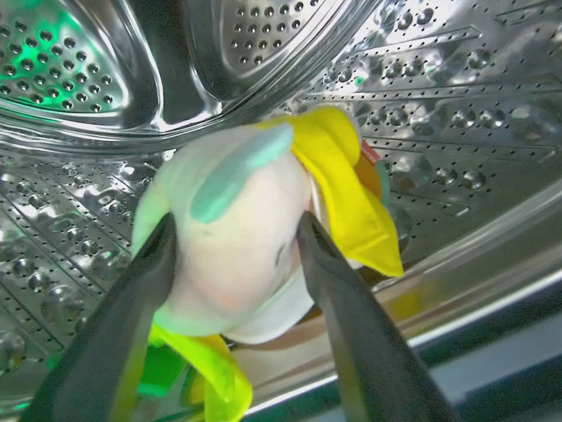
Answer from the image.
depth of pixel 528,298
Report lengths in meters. 0.101 meters
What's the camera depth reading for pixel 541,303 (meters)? 0.099 meters
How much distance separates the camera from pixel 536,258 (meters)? 0.106 meters
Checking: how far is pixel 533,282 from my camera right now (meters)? 0.102 meters
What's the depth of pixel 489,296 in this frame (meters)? 0.106 meters
